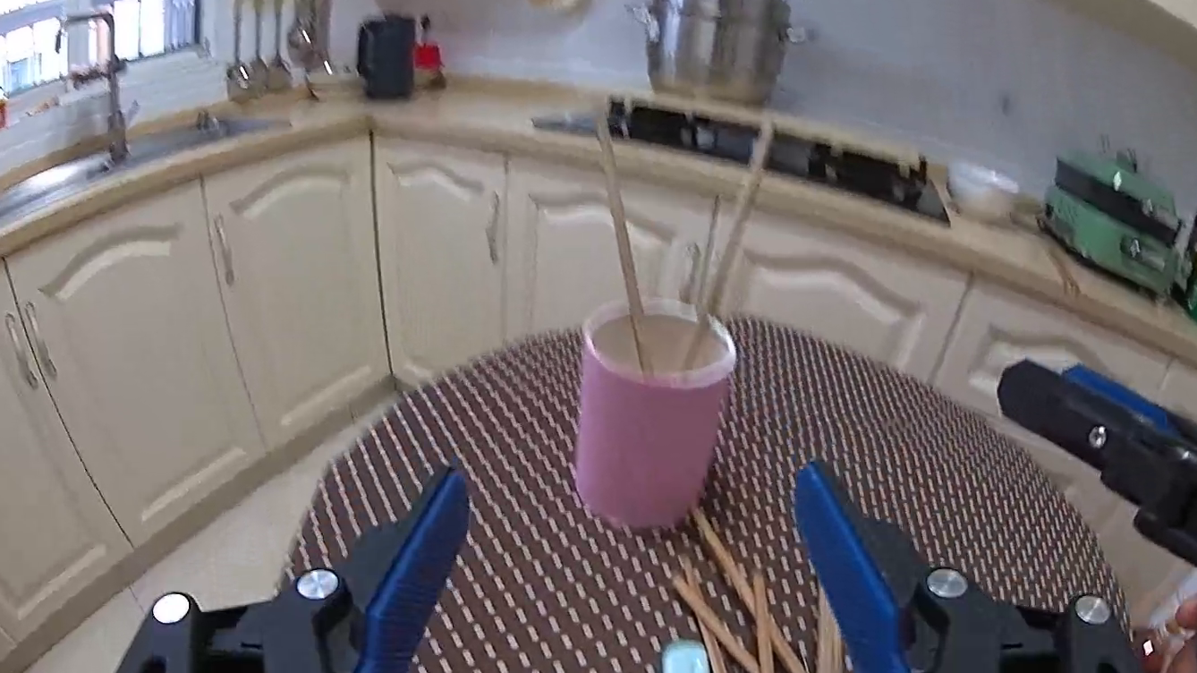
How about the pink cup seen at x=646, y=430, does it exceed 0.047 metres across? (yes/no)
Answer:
Yes
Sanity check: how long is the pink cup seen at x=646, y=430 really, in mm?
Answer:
About 135 millimetres
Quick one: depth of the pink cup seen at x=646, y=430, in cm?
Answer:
About 27.8 centimetres
